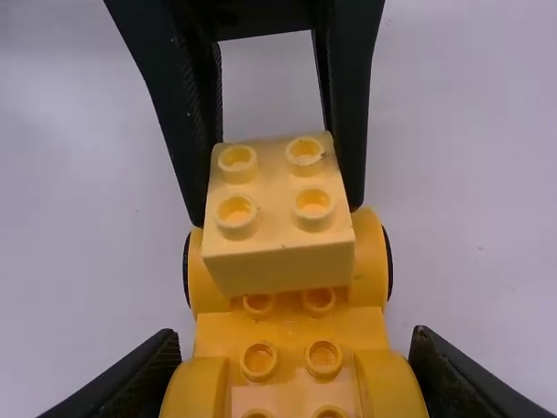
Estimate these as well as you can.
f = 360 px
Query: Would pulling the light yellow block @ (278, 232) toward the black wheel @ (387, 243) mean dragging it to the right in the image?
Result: Yes.
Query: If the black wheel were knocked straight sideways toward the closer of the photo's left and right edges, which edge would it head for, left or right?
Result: Right.
